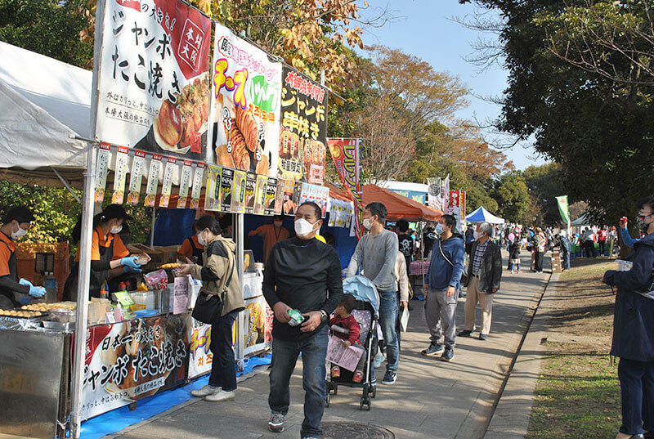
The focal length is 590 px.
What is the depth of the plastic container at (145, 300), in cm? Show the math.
Edge pixels: (130, 295), (156, 295)
Actual size: about 27.8 cm
Size in the image = 156 - 130 = 26 px
Depth = focal length * actual size / size in the image = 590 * 27.8 / 26 = 630.8 cm
